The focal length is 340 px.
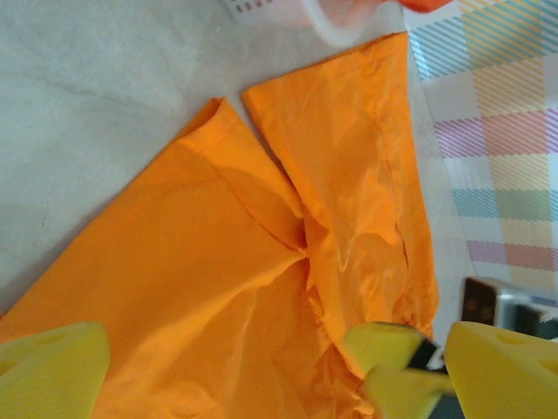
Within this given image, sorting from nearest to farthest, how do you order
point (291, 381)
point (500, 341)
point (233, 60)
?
point (500, 341) < point (233, 60) < point (291, 381)

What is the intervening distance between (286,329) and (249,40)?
0.288 meters

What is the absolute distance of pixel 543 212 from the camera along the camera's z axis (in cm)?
65.3

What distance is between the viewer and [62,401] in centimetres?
7.5

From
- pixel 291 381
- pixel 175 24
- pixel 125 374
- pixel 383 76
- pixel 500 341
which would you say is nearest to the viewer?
pixel 500 341

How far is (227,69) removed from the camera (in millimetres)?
295

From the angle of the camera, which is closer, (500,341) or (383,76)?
(500,341)

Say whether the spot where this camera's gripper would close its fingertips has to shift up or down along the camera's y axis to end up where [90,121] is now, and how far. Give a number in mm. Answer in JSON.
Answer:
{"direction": "up", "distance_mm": 93}

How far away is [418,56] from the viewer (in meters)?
0.549

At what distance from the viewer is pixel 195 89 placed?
0.275 m

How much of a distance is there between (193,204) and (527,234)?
74.8 centimetres

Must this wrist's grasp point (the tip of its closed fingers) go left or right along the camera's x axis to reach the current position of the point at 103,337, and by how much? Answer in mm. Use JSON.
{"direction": "left", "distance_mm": 46}

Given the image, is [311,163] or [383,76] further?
[383,76]

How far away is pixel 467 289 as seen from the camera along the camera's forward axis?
0.849ft

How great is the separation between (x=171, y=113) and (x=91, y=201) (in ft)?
0.289

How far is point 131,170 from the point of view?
9.59 inches

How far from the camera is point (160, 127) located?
25.7cm

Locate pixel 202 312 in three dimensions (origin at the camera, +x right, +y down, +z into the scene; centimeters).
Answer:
(-5.2, 7.4, 24.8)

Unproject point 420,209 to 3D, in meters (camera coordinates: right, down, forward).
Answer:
(0.244, -0.003, 0.569)

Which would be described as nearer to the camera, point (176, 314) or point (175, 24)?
point (176, 314)

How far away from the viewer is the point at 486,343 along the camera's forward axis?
0.250ft

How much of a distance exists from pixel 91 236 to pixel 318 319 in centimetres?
25.6

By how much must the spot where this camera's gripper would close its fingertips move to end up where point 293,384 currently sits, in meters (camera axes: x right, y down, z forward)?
(0.020, 0.151, 0.271)

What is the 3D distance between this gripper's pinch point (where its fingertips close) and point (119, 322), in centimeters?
15.9

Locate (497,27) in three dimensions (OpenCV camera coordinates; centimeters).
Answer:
(30.7, -25.1, 46.5)

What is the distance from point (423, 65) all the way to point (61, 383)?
24.68 inches

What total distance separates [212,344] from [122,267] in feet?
0.296
